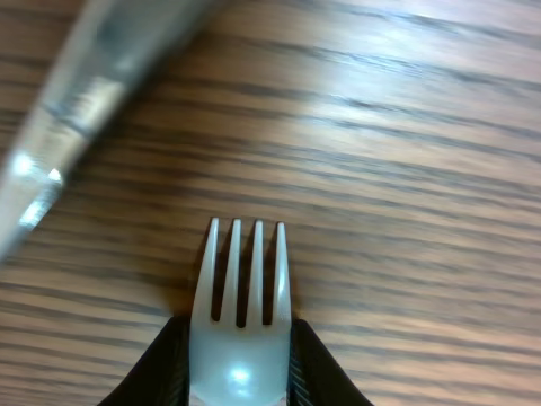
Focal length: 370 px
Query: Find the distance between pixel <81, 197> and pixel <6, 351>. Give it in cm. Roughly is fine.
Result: about 6cm
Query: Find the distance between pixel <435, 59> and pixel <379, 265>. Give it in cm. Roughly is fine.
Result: about 5cm
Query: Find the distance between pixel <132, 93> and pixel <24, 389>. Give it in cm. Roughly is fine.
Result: about 9cm
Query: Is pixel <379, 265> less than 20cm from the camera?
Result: yep
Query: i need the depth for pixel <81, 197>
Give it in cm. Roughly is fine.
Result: about 8cm
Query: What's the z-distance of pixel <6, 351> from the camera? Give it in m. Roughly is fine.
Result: about 0.10m
